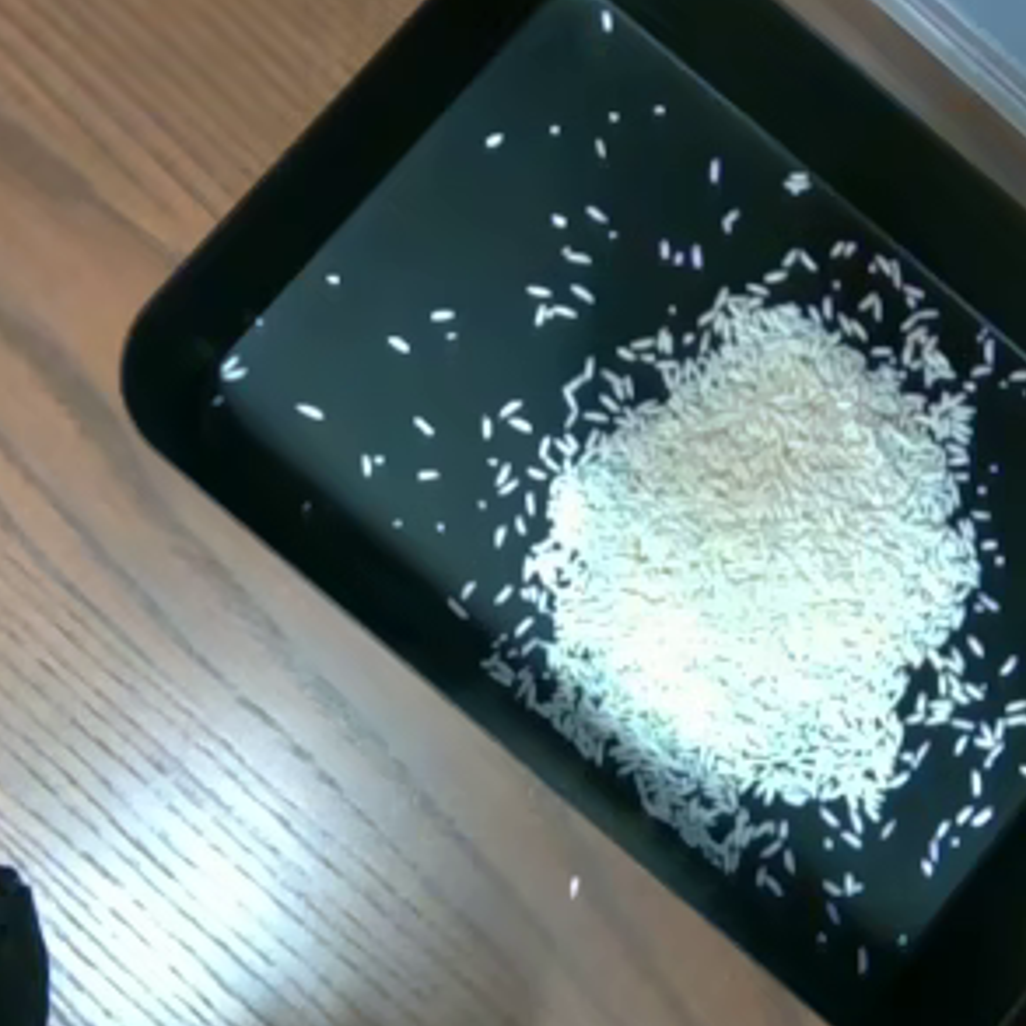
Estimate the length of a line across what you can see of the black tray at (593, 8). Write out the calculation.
Actual size ≈ 19.3 cm
Edges: (511, 746), (991, 189)
Size in pixels = √((991 − 511)² + (746 − 189)²) = 735 px
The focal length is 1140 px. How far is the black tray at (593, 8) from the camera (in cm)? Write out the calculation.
Distance from the camera = focal length × actual size ÷ size in pixels = 1140 × 19.3 ÷ 735 = 29.9 cm
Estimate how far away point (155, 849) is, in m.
0.304
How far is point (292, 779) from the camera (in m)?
0.306
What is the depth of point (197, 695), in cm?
30.7
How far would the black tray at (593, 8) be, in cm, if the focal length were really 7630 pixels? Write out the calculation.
Distance from the camera = focal length × actual size ÷ size in pixels = 7630 × 19.3 ÷ 735 = 200.4 cm
